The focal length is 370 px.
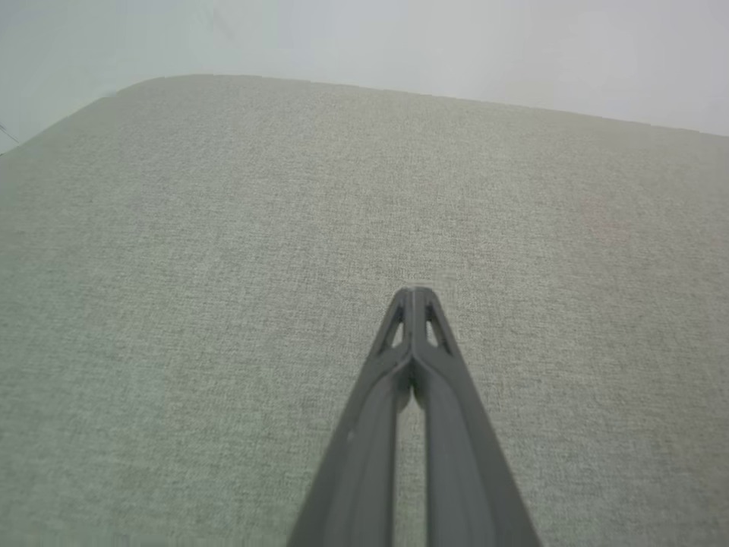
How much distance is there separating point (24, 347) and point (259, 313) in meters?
0.093

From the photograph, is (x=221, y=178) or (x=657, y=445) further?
(x=221, y=178)

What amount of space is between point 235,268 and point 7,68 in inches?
26.12

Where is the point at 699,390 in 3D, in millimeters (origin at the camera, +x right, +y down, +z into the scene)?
(142, 50, 137)

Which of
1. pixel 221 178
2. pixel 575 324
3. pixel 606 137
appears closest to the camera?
pixel 575 324

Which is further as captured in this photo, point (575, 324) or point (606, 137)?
point (606, 137)

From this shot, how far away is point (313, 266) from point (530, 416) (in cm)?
11.6

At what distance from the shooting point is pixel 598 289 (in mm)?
173

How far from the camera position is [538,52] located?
1.566 ft

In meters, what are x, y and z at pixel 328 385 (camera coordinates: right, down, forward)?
(-0.014, 0.044, 0.146)

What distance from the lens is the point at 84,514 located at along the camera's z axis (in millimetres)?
121

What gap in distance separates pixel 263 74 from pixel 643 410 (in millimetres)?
579

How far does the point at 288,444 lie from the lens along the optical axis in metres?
0.133

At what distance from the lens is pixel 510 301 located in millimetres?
168

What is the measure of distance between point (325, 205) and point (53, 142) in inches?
8.92

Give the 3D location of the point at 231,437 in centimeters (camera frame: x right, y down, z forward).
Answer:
(-4.8, 5.9, 13.5)

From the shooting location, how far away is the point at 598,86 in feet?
1.611

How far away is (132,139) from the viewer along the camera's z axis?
0.905ft

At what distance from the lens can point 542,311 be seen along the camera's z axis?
0.164 metres

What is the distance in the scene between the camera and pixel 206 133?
27.9 centimetres

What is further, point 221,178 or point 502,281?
point 221,178

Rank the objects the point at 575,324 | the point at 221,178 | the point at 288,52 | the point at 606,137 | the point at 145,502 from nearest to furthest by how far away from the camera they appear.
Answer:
the point at 145,502
the point at 575,324
the point at 221,178
the point at 606,137
the point at 288,52

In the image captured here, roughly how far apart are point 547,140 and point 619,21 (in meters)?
0.327
